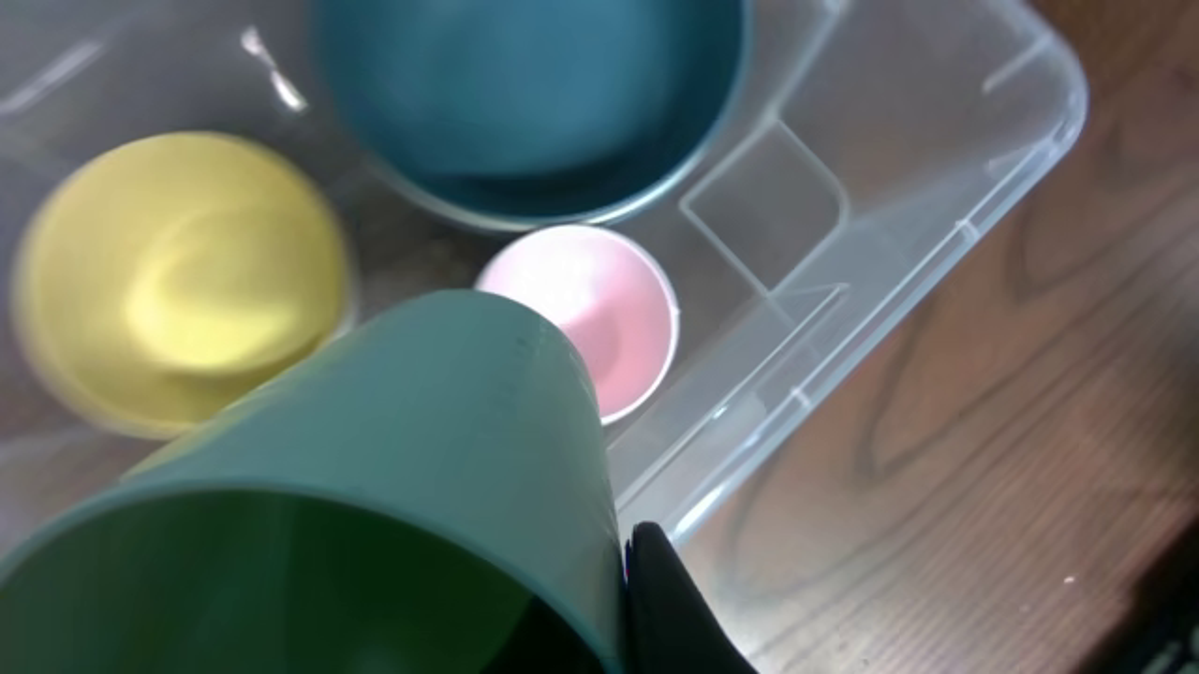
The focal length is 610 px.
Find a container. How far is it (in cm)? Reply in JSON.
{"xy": [858, 148], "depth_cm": 34.2}
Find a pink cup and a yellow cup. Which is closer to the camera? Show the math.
Pink cup: pixel (576, 272), depth ≈ 23.2 cm
Yellow cup: pixel (180, 281), depth ≈ 26.1 cm
Depths: 23.2 < 26.1
Closer to the camera: pink cup
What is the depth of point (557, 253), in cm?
22.7
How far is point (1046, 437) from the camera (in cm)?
33.4
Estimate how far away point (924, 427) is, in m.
0.329
